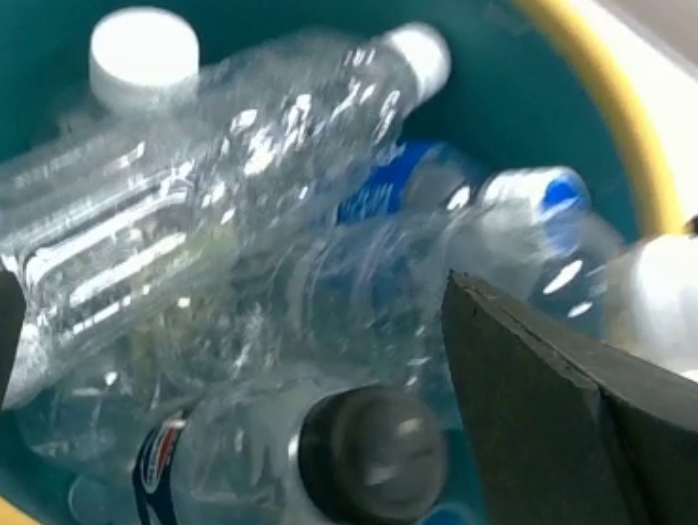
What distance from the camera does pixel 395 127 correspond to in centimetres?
26.6

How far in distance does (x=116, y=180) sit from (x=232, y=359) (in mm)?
60

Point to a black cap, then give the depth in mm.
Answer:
(376,457), 162 mm

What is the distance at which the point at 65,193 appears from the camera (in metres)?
0.20

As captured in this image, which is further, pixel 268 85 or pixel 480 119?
pixel 480 119

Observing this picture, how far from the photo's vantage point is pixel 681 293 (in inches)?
6.70

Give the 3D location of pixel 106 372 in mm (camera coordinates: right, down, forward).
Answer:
(-66, 30, 198)

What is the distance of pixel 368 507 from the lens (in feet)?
0.52

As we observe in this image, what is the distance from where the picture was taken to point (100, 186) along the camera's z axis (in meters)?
0.20

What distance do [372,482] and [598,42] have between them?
0.17 metres

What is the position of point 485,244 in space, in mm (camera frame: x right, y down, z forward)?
(36, -5, 203)

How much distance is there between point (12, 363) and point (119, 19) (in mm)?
161

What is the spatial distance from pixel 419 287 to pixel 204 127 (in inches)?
3.16

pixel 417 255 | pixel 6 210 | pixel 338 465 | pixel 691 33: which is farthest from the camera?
pixel 691 33

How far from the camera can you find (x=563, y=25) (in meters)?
0.25

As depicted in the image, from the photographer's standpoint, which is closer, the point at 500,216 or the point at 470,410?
the point at 470,410

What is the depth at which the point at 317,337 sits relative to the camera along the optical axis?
211 mm

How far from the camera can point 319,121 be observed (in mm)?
239
